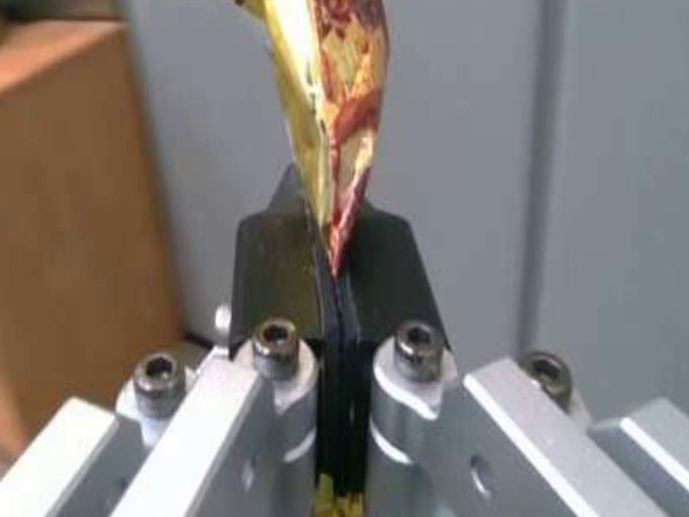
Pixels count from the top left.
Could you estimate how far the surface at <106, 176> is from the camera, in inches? approximately 31.4 inches
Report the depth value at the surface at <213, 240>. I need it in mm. approximately 885 millimetres
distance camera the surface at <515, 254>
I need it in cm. approximately 67.9 centimetres
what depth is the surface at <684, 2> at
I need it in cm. approximately 49.8 centimetres
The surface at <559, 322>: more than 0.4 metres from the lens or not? yes
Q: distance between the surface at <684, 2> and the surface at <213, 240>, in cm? approximately 63.6 centimetres
